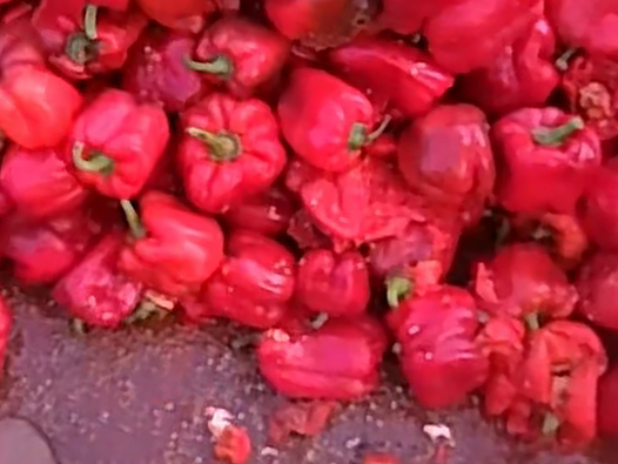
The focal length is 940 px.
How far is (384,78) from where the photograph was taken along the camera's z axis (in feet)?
2.77

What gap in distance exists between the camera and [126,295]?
889 millimetres

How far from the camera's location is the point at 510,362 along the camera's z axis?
2.793ft

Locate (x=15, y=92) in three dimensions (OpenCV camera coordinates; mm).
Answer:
(-250, -118, 774)

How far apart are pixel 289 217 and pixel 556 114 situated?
261mm

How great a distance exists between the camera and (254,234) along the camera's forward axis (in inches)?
34.06

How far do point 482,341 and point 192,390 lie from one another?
26.5 cm

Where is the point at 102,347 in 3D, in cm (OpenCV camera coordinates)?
(-19.7, 10.9, 89.5)

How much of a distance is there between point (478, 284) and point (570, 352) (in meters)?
0.09

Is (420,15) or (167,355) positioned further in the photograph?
(167,355)

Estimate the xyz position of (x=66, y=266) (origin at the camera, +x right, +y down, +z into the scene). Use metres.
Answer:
(-0.229, 0.032, 0.876)

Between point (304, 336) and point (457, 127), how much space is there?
0.24 meters

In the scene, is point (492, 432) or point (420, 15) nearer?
point (420, 15)

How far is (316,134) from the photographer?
81.4 centimetres

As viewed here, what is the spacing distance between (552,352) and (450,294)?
3.89 inches

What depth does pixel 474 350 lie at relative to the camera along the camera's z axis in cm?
85.0

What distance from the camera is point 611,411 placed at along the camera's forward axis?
0.84 meters

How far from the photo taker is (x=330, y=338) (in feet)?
2.89

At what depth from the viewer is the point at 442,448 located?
0.87 meters

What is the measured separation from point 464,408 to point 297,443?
15.6 cm
